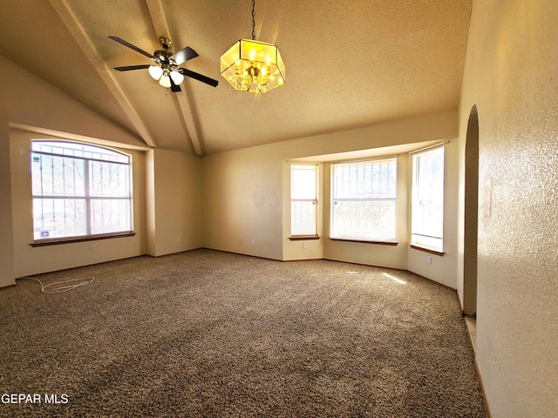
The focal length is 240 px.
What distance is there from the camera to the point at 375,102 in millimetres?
3514

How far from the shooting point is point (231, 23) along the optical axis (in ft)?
9.30

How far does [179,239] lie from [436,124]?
5742mm

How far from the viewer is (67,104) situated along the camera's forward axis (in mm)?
4172

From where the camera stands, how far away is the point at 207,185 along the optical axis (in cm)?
644

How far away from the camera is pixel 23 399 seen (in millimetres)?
1552

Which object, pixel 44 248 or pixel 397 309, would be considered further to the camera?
pixel 44 248

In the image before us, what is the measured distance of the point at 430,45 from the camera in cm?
262

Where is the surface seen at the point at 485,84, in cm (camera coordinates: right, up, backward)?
(135, 82, -158)

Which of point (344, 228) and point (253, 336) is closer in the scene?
point (253, 336)

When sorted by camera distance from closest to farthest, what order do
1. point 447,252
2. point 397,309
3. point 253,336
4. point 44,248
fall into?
point 253,336, point 397,309, point 447,252, point 44,248

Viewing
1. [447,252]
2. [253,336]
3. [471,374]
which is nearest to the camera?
[471,374]

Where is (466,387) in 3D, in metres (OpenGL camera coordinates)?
(1.26, -1.20, -1.62)

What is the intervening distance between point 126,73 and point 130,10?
108 centimetres

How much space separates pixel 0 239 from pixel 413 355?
544cm

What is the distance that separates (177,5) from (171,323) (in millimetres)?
3573

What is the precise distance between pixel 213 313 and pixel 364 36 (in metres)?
3.54

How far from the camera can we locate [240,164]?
5.72m

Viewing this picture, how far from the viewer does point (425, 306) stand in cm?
283

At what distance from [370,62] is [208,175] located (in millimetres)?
4658

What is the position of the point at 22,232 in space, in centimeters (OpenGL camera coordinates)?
(-425, -38, -398)

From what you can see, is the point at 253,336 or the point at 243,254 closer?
the point at 253,336

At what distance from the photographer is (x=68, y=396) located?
156cm
